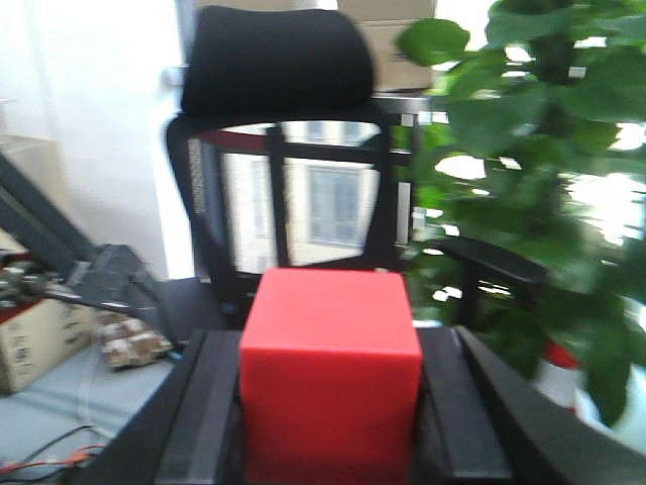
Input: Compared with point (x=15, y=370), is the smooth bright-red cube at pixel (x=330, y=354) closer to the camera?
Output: Yes
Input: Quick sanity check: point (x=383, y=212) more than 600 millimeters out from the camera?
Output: Yes
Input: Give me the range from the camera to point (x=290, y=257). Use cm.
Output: Roughly 124.6 centimeters
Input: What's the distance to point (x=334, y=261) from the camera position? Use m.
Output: Roughly 1.117 meters
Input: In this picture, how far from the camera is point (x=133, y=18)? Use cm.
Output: Roughly 162.5 centimeters
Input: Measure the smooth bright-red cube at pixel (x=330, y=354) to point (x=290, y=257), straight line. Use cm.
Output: Roughly 116.8 centimeters
